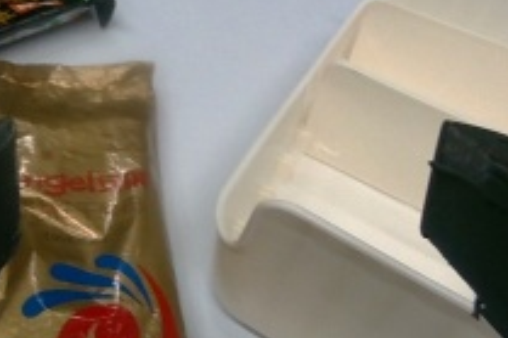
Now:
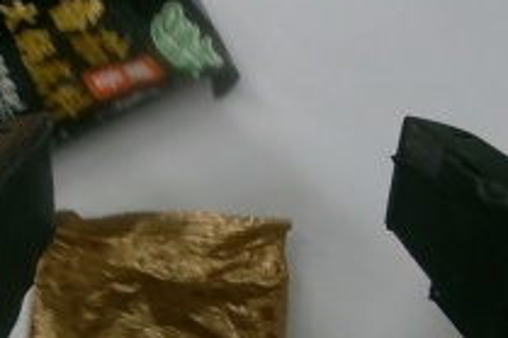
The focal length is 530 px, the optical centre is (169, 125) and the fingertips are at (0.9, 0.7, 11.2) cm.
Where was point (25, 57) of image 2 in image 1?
out of view
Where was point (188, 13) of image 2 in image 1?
out of view
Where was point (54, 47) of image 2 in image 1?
out of view
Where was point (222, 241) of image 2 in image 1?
[109, 81]
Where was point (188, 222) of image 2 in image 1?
[86, 71]
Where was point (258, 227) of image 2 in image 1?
[133, 69]
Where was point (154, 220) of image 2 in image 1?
[63, 71]
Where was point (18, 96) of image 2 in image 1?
out of view
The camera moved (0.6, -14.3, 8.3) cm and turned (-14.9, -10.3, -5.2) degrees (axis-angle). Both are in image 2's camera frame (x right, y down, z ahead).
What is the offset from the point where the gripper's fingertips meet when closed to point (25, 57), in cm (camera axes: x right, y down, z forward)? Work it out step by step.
Same point in image 1: out of view, so can't triangulate
Depth ≈ 23.5 cm
Right of the camera = (x - centre x) · depth / focal length = (25 - 169) · 23.5 / 530 = -6.4 cm
Down from the camera = (y - centre y) · depth / focal length = (57 - 125) · 23.5 / 530 = -3.0 cm
From the fingertips = (right, down, depth) - fingertips = (-6.4, -3.0, 23.5) - (0.9, 0.7, 11.2) = (-7.3, -3.7, 12.3) cm
Between the fingers? no
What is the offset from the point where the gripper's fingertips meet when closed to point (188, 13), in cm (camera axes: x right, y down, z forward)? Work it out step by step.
Same point in image 1: out of view, so can't triangulate
Depth ≈ 23.2 cm
Right of the camera = (x - centre x) · depth / focal length = (188 - 169) · 23.2 / 530 = 0.8 cm
Down from the camera = (y - centre y) · depth / focal length = (13 - 125) · 23.2 / 530 = -4.9 cm
From the fingertips = (right, down, depth) - fingertips = (0.8, -4.9, 23.2) - (0.9, 0.7, 11.2) = (-0.1, -5.6, 12.0) cm
Between the fingers? no
